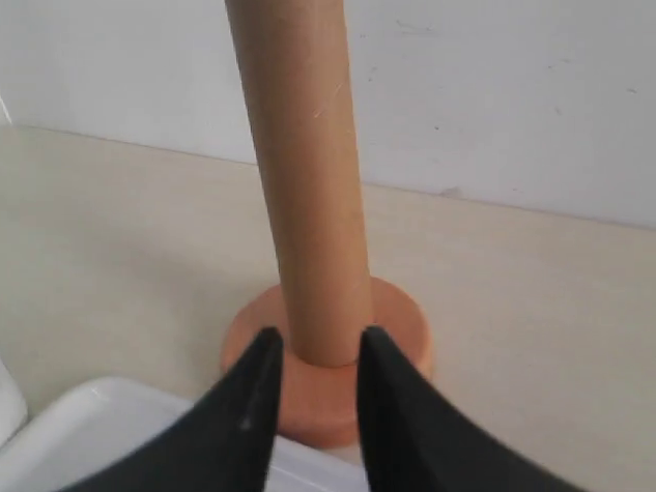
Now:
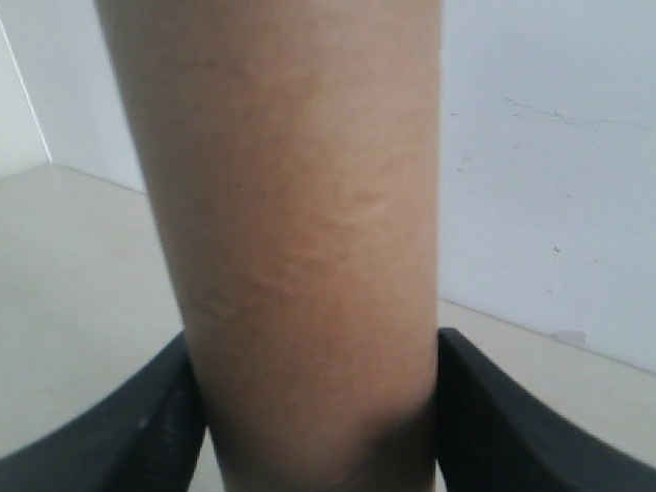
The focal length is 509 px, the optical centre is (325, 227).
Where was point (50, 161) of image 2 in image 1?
[10, 122]
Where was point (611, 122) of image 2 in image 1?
[461, 31]
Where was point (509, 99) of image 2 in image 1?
[398, 22]
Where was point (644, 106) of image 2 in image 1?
[478, 17]
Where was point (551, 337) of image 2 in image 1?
[439, 194]
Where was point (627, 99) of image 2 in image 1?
[468, 14]
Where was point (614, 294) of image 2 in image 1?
[473, 153]
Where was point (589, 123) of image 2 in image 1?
[448, 33]
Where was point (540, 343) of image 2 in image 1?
[431, 199]
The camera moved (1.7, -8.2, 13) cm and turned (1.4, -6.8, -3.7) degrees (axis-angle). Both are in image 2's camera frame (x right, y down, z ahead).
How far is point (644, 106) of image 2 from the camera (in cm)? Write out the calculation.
Match in image 1: (478, 17)
Lens distortion: small
With the camera's turn undone = (478, 17) rotated by (-1.4, 6.8, 3.7) degrees = (558, 35)
Disparity in x = 558 - 644 = -86 px
Pixels from centre = 558 - 325 = 233 px
Depth = (focal length · move right - pixels from centre · move ahead) / disparity = (509 · 1.7 - 233 · 13) / (-86) = (865.3 - 3029) / (-86) = -2163.7 / (-86) = 25.2 cm
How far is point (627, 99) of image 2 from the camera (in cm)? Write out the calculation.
Match in image 1: (468, 14)
Lens distortion: small
With the camera's turn undone = (468, 14) rotated by (-1.4, 6.8, 3.7) degrees = (548, 32)
Disparity in x = 548 - 627 = -79 px
Pixels from centre = 548 - 325 = 223 px
Depth = (focal length · move right - pixels from centre · move ahead) / disparity = (509 · 1.7 - 223 · 13) / (-79) = (865.3 - 2899) / (-79) = -2033.7 / (-79) = 25.7 cm
